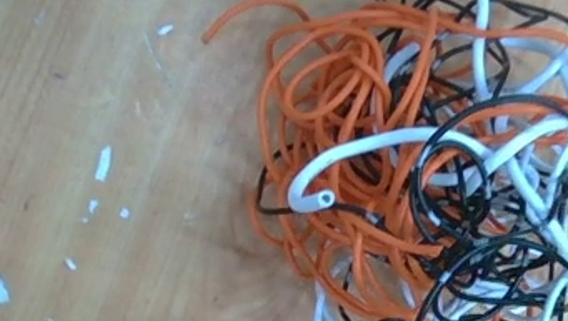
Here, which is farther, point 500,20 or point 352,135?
point 500,20

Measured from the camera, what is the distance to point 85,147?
0.19m

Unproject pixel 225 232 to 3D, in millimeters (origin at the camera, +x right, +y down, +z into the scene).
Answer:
(-15, 20, 200)

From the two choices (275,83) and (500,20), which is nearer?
(275,83)

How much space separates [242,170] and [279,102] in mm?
25

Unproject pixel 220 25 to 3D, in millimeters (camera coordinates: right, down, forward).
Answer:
(-15, -35, 202)

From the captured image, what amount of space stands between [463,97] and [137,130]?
0.276ft

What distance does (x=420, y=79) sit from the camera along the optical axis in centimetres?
16.7

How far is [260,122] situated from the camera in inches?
7.69

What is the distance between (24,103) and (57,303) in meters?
0.05

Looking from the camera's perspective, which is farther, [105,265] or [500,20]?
[500,20]

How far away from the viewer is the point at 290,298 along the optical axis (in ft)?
0.66

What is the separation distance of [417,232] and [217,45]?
0.08 metres

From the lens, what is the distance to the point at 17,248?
18.8 cm

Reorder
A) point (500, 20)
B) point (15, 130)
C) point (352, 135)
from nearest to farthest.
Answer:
point (352, 135), point (15, 130), point (500, 20)

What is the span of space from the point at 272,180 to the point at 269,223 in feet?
0.05

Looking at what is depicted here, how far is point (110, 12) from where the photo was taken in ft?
0.65

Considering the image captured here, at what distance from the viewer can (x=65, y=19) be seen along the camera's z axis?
195mm

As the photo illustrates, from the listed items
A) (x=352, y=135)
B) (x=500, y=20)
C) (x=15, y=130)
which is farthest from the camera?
(x=500, y=20)

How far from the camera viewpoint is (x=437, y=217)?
158mm

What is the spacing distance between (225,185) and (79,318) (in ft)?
0.17

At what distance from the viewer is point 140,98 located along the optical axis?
0.647 feet

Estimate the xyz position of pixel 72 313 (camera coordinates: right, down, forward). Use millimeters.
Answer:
(-53, 39, 190)
